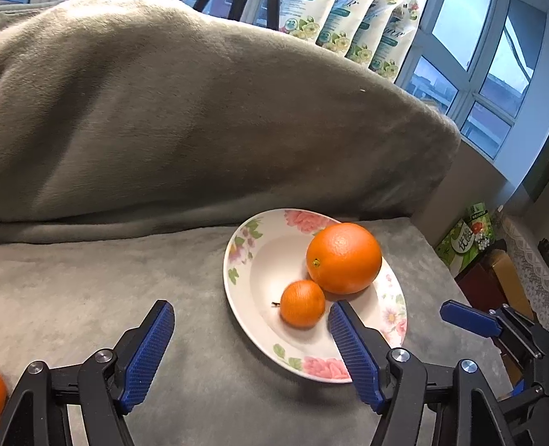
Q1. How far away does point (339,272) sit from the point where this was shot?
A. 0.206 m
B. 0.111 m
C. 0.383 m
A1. A. 0.206 m

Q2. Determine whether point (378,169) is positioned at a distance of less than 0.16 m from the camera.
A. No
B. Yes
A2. A. No

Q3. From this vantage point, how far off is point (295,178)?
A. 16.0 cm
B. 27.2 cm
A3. B. 27.2 cm

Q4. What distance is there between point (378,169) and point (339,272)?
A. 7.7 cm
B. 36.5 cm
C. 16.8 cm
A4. C. 16.8 cm

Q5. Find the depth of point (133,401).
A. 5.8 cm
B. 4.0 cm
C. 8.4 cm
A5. A. 5.8 cm

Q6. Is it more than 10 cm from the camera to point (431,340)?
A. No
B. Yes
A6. B. Yes

